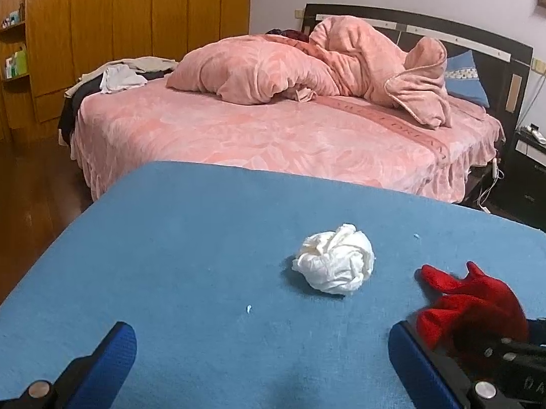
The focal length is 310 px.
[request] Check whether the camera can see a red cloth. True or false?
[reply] True.
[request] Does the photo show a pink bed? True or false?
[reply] True.
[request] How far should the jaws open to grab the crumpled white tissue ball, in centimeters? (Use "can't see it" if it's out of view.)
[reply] About 5.1 cm.
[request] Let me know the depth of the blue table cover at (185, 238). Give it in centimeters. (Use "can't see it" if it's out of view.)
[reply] About 27.0 cm.
